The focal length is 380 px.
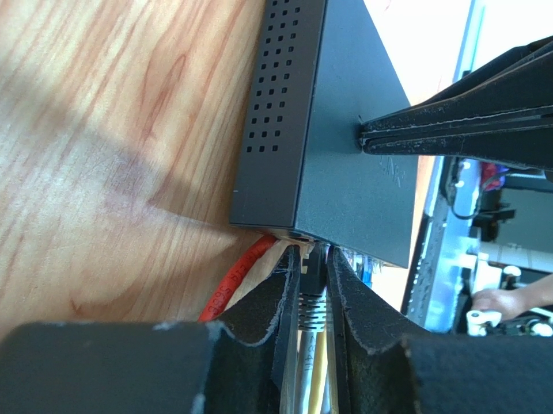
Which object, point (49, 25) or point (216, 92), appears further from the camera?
point (216, 92)

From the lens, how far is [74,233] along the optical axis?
0.304 ft

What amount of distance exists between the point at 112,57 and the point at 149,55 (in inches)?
0.43

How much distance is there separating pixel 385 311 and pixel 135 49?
0.293ft

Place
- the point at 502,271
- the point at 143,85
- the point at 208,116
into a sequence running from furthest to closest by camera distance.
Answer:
the point at 502,271
the point at 208,116
the point at 143,85

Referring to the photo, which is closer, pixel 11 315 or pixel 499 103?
pixel 11 315

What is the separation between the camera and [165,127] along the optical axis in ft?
0.360

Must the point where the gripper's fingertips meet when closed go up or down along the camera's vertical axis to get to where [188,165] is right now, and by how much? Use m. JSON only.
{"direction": "up", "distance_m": 0.033}

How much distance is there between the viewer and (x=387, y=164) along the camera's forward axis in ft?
0.605

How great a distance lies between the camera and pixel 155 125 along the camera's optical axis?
107mm

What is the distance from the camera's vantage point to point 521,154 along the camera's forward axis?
0.112 m

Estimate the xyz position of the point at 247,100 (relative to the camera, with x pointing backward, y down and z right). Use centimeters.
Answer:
(-13.8, -3.8, -1.0)

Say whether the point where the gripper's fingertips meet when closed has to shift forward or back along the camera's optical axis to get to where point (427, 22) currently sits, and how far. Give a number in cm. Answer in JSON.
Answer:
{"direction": "forward", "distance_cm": 18.0}

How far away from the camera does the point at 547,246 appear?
423.7 centimetres

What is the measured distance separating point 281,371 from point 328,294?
2.16 inches

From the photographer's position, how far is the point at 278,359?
0.063 meters

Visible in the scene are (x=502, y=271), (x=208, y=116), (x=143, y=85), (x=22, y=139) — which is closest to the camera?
(x=22, y=139)

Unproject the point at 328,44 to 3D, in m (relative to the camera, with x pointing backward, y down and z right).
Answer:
(-0.123, -0.054, 0.017)

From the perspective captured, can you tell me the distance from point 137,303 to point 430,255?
44.6 centimetres

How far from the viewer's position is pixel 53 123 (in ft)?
0.282

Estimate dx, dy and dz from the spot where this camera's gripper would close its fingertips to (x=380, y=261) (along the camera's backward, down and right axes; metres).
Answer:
(-0.043, 0.008, 0.039)

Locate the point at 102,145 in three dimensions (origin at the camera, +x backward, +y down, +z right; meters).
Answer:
(-0.096, -0.015, -0.042)

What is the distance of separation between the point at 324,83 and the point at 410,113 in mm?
36

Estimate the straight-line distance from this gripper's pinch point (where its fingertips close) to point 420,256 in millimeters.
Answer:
341

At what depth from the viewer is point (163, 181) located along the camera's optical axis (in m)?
0.112

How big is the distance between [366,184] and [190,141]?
80 mm
